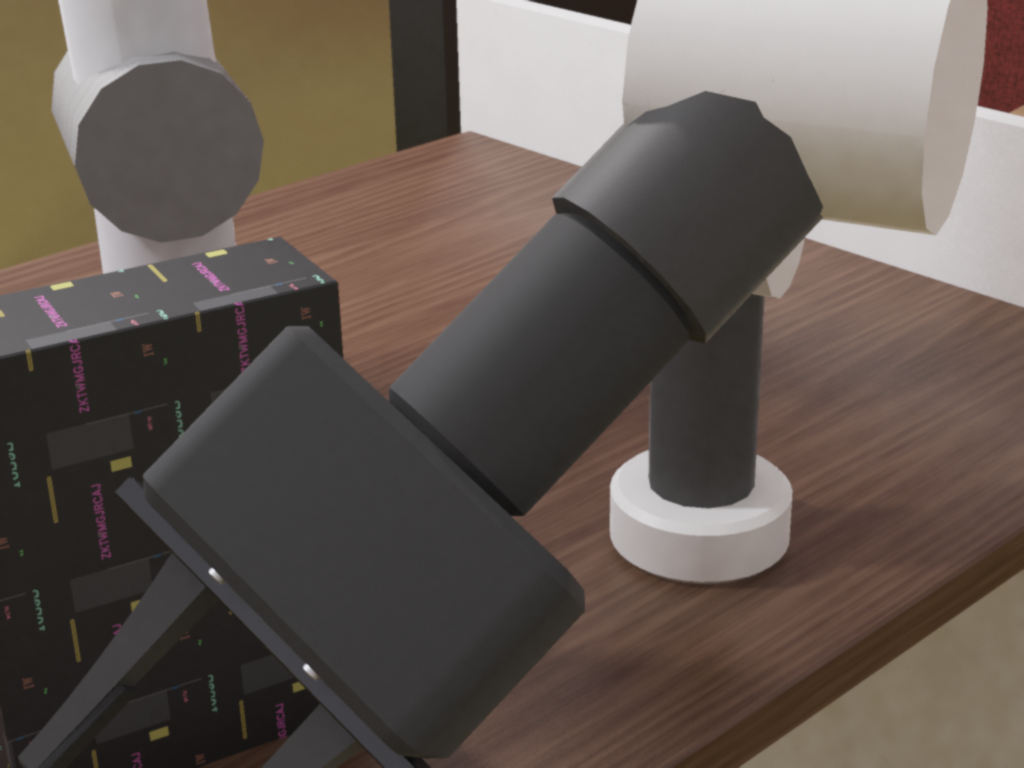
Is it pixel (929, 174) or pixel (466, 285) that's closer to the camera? Pretty sure it's pixel (929, 174).
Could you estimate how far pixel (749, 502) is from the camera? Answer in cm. Somewhere near 84.4 centimetres.
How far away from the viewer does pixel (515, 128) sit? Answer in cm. 147.3 centimetres from the camera.
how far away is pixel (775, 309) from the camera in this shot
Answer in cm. Roughly 114.6 centimetres.
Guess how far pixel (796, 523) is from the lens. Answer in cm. Its depth is about 89.2 centimetres.
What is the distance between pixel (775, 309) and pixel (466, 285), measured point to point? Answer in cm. About 22.0 centimetres.
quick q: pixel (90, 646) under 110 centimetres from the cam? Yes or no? Yes.
